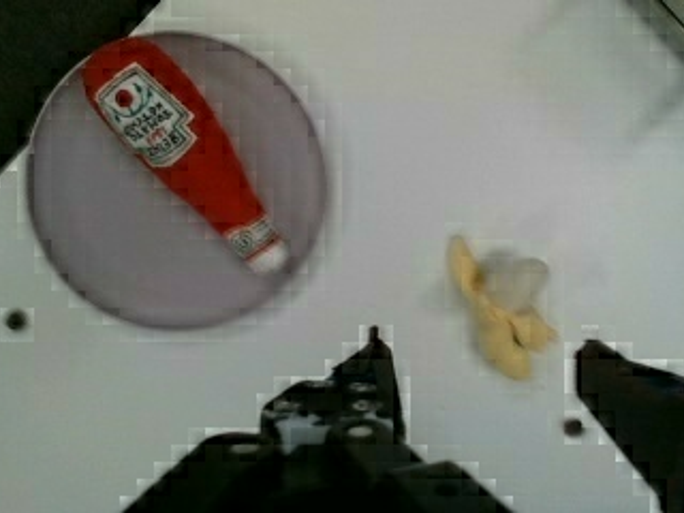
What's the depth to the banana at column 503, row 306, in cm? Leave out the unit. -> 54.9
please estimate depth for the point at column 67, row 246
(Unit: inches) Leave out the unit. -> 21.3
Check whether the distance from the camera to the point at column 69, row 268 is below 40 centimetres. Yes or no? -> no
